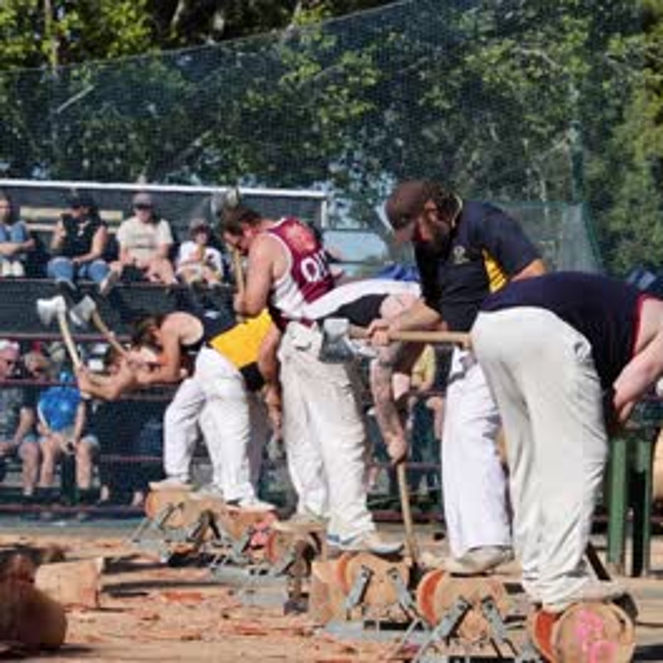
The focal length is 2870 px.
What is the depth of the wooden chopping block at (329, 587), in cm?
1243.0
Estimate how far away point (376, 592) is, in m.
11.992
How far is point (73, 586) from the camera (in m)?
13.148
